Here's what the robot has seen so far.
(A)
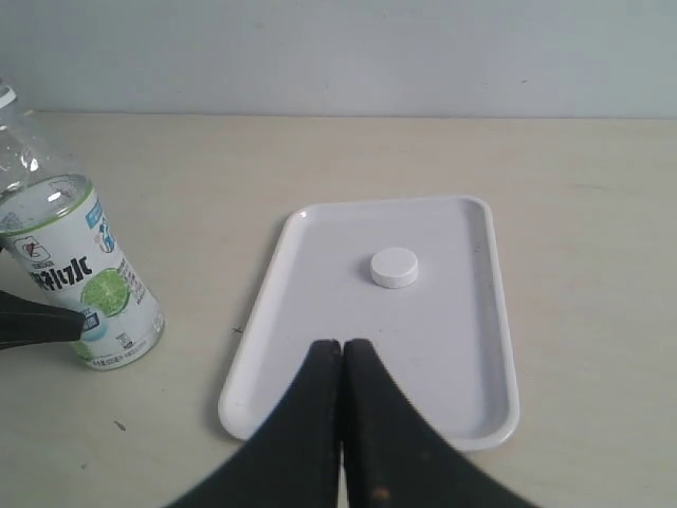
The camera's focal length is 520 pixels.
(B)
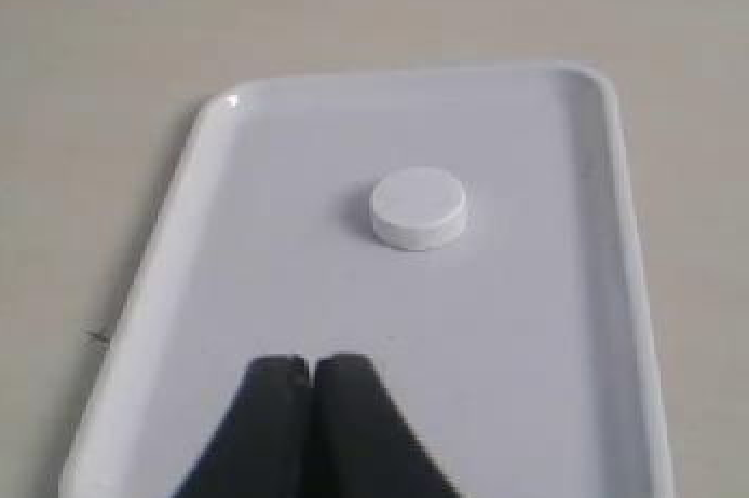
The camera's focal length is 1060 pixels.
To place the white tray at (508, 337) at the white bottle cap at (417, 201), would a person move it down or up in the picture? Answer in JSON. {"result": "up"}
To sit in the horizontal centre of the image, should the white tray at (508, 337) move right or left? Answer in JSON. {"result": "left"}
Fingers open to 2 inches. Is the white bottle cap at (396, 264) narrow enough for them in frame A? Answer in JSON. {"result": true}
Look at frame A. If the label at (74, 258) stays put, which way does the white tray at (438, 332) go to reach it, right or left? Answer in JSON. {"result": "left"}
